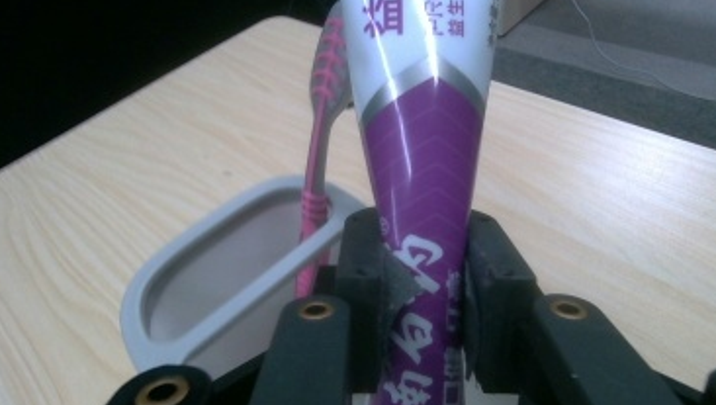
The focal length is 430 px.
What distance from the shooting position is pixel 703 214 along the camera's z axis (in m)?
0.245

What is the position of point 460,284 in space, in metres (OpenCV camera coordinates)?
(0.021, 0.017, 0.084)

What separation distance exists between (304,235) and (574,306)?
0.085 metres

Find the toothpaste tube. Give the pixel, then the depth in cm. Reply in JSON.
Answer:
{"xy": [423, 175], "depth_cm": 8.1}

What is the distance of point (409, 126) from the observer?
81 millimetres

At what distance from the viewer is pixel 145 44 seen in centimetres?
53.8

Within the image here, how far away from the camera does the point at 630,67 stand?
1421mm

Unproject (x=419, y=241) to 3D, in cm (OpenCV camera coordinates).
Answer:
(1.2, 0.8, 8.2)

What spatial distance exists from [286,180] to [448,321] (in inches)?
3.55

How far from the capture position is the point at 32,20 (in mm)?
450

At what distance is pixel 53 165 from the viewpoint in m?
0.376

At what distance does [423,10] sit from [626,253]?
22.1cm

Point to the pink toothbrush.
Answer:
[317,175]

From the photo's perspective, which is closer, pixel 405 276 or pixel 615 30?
pixel 405 276

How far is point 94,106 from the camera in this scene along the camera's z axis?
1.708 feet

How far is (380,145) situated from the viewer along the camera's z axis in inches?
3.29

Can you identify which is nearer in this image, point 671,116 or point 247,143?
point 247,143

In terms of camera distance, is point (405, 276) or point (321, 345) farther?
point (405, 276)

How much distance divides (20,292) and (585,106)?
145.3cm
